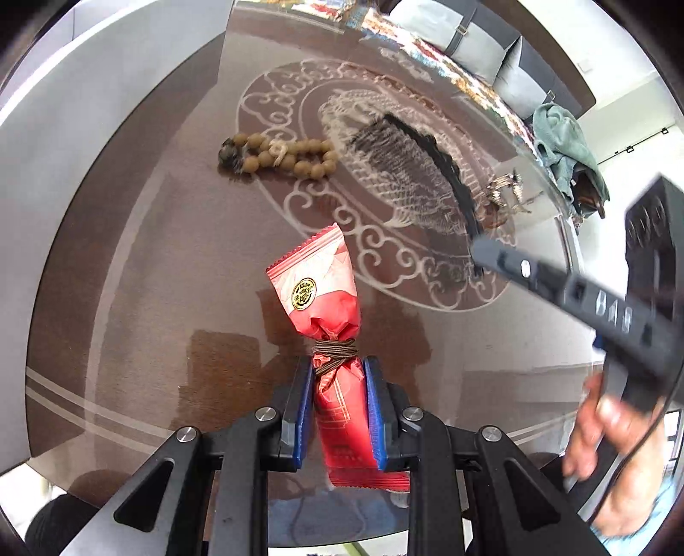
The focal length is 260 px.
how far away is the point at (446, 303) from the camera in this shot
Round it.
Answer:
Relative to the camera, the point at (446, 303) sits at a depth of 8 in.
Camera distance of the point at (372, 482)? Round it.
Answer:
Along the camera's viewing axis, the point at (372, 482) is 4 in out.
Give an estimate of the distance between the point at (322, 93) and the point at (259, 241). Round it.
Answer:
The 3D distance between the point at (322, 93) and the point at (259, 241) comes to 7 in.
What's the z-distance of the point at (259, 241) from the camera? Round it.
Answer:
The z-distance from the camera to the point at (259, 241) is 6 in.
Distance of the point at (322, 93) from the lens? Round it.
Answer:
From where the picture was taken, the point at (322, 93) is about 8 in away.
